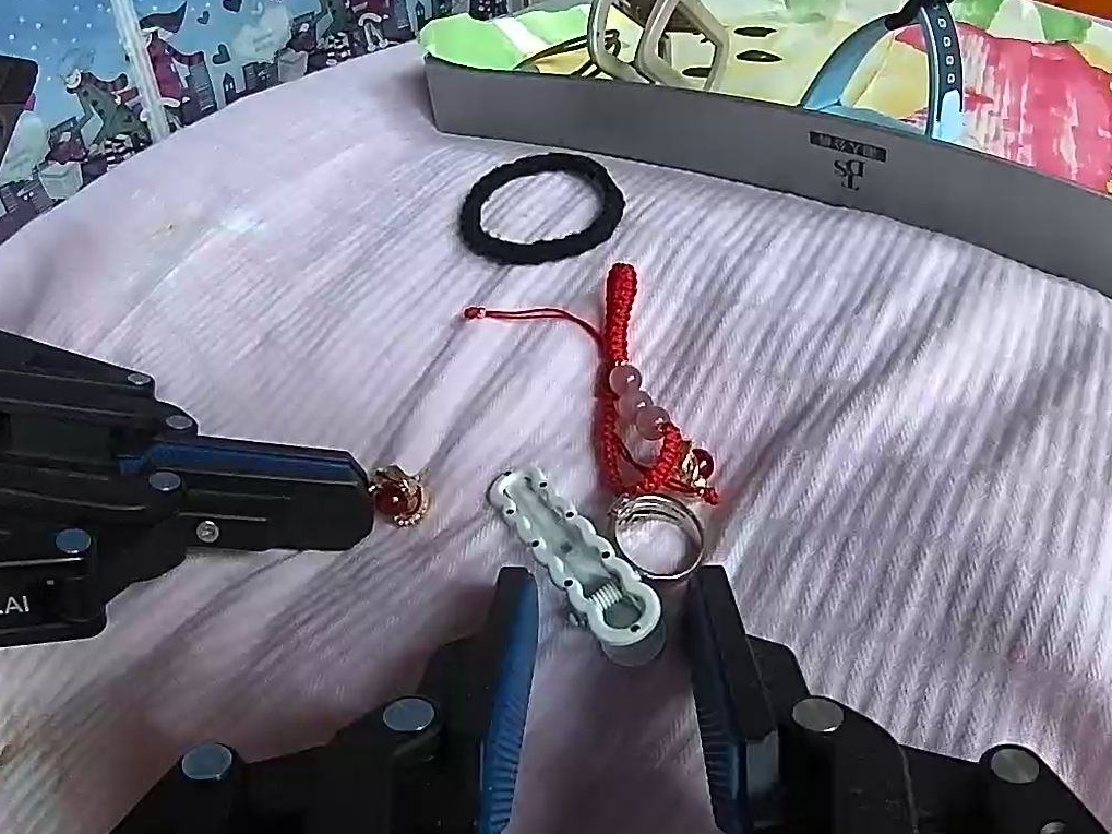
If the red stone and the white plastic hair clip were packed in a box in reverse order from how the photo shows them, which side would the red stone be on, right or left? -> right
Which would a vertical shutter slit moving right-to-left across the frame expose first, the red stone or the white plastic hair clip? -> the white plastic hair clip
